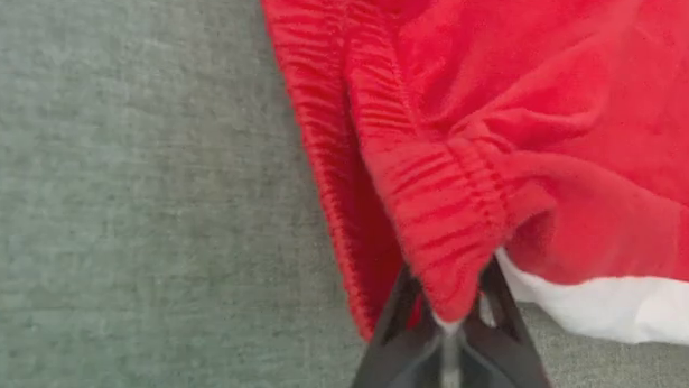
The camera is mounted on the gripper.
<question>Has the spot at pixel (x=571, y=369) got more than 10 inches of space between it and the camera? (Y/N)</question>
<answer>N</answer>
<question>Say the depth of the spot at pixel (x=645, y=153).</question>
<answer>About 7.2 inches from the camera.</answer>
<question>how far away is the spot at pixel (x=560, y=185) from the camera in this shot</question>
<answer>Looks like 5.4 inches.</answer>
<question>Compute the depth of the spot at pixel (x=259, y=354) in camera coordinates.</question>
<answer>Estimated at 4.9 inches.</answer>
<question>Range to the spot at pixel (x=415, y=44)?</question>
<answer>Approximately 5.8 inches.</answer>
<question>Quick check: how far is the spot at pixel (x=338, y=310) from the spot at pixel (x=499, y=356)?</question>
<answer>Close to 2.5 inches.</answer>
<question>What's the distance from my viewpoint to the spot at pixel (x=499, y=356)?</question>
<answer>I'd say 2.9 inches.</answer>
<question>Depth reading at the spot at pixel (x=338, y=310)?</question>
<answer>Depth: 5.2 inches.</answer>
